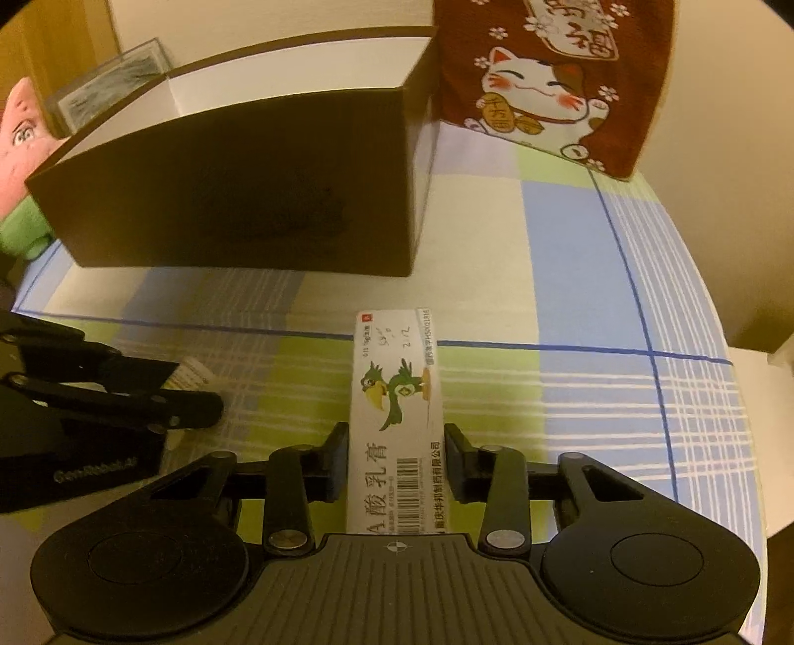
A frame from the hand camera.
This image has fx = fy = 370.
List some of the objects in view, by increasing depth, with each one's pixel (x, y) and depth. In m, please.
brown open box: [314, 152]; 0.159 m
red lucky cat cloth: [582, 81]; 0.239 m

